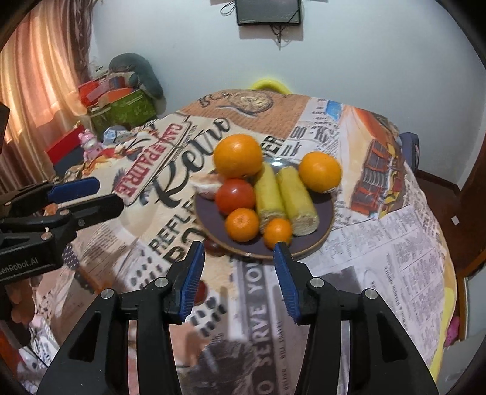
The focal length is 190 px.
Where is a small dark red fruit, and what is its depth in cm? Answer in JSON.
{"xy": [212, 247], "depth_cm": 21.1}
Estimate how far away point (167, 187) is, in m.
0.30
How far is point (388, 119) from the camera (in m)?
0.44
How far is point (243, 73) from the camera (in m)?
1.07
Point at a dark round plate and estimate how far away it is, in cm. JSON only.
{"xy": [323, 209], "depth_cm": 23.5}
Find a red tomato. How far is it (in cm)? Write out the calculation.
Position in the image: (235, 195)
Opposite edges: (214, 200), (254, 191)
Span in the image = √((254 − 214)² + (200 − 191)²) = 41 px
Real span ≈ 4.9 cm
Depth = focal length × real span / span in the image = 190 × 4.9 / 41 = 22.7 cm
